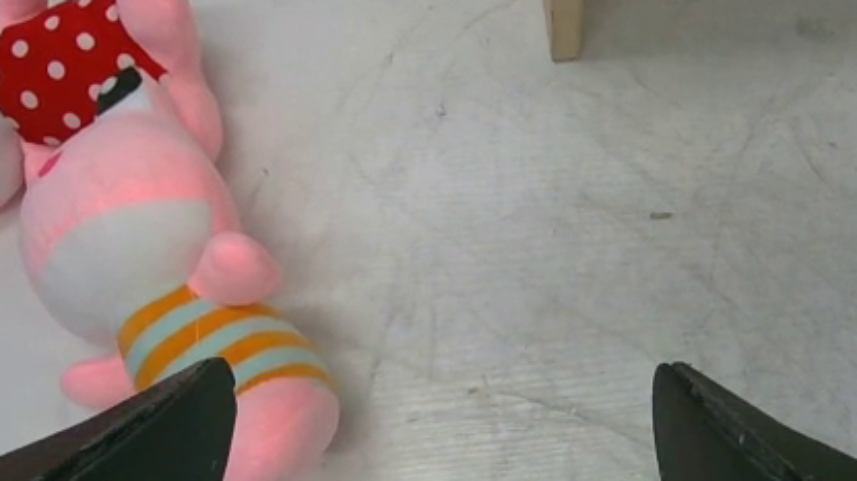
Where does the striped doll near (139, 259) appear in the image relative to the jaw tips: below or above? In the image, the striped doll near (139, 259) is above the jaw tips.
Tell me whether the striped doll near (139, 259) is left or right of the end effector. That's left.
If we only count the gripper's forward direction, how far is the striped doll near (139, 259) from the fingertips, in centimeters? Around 12.5 centimeters to go.
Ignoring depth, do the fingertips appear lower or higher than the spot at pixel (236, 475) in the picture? In the picture, the fingertips appear higher than the spot at pixel (236, 475).
